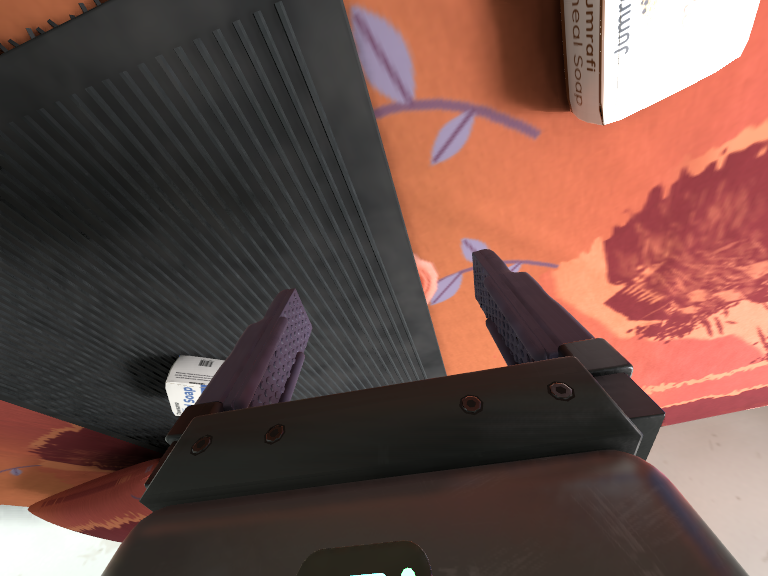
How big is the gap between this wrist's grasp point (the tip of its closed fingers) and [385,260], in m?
0.088

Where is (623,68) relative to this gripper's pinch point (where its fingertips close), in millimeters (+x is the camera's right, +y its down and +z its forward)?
(110, -104, -25)

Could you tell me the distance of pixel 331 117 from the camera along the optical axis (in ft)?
0.530

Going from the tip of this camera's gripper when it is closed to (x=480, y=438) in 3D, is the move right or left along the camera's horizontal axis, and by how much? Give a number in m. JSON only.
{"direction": "right", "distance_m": 0.016}

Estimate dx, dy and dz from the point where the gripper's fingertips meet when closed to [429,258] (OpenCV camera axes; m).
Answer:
(0.039, -0.028, 0.091)

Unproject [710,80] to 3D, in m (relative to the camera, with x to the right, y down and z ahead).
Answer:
(0.192, -0.122, 0.164)

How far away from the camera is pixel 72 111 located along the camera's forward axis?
0.152 metres

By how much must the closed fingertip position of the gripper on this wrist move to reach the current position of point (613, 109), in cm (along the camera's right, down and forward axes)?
(11.5, -9.3, -1.3)

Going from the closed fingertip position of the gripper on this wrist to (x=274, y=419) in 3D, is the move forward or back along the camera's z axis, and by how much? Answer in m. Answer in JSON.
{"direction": "back", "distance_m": 0.088}

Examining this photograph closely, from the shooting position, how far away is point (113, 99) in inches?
5.89

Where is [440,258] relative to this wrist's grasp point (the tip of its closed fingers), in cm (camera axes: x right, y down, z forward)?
(4.9, -2.8, 9.2)

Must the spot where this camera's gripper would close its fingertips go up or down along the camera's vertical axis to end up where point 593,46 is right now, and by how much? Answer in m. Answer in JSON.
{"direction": "up", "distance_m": 0.112}

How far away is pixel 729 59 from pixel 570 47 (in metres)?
0.068

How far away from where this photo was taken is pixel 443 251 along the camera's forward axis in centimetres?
24.0

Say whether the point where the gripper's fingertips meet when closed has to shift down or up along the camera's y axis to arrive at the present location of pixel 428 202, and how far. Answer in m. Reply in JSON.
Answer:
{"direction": "up", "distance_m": 0.066}

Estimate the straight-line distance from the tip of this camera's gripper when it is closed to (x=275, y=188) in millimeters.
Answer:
108

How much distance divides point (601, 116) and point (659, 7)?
45 mm

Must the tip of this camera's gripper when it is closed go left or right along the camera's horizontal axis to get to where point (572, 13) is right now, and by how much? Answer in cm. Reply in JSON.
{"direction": "right", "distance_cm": 8.7}

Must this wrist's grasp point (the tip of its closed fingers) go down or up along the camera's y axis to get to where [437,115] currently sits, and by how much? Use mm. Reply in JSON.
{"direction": "up", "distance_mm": 107}

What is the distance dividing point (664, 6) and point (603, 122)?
43mm
